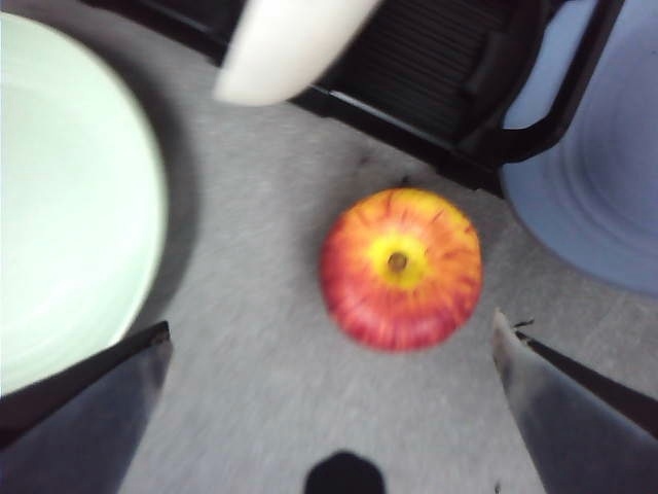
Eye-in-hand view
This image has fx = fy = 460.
1. Give me the in-plane correction for aiming the gripper at the green plate at (62, 196).
Needs 140 millimetres left and 10 millimetres up to point at the green plate at (62, 196).
2. distance camera the green plate at (62, 196)
It's 239 millimetres away.
3. How far is the apple at (402, 269) from the end effector fingertips?
It's 60 millimetres.
